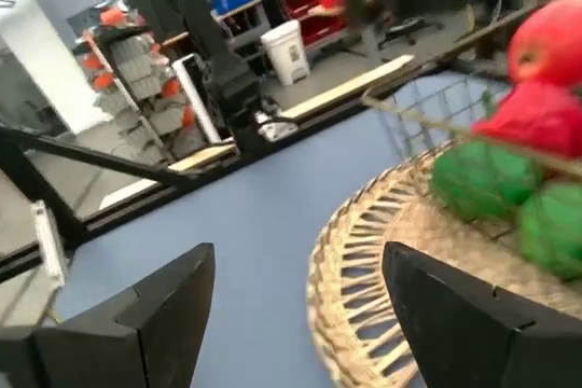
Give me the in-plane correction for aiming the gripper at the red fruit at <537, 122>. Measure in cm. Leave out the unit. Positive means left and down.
-19.8, -1.5
